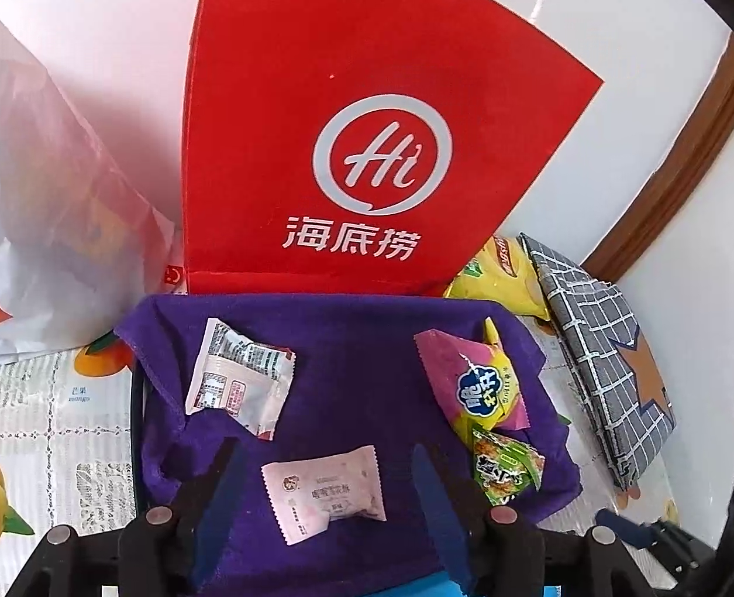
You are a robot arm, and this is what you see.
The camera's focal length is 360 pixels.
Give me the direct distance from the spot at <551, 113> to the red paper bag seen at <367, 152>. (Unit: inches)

distance from the spot at <551, 113> to the red paper bag seen at <367, 152> is roughly 4.8 inches

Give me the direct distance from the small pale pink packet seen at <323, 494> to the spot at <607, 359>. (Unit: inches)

distance from the small pale pink packet seen at <323, 494> to the spot at <607, 359> is roughly 17.1 inches

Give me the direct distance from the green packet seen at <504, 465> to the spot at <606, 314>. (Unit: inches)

distance from the green packet seen at <504, 465> to the spot at <606, 314> is roughly 16.4 inches

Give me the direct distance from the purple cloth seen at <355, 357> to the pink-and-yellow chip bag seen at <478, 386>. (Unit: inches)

distance from the purple cloth seen at <355, 357> to the pink-and-yellow chip bag seen at <478, 386> is roughly 3.9 inches

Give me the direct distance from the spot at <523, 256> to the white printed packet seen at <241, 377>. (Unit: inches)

distance from the spot at <523, 256> to the white printed packet seen at <241, 377> is roughly 14.5 inches

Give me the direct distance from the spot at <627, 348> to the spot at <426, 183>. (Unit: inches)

distance from the spot at <627, 348> to the spot at <426, 183> is roughly 18.7 inches

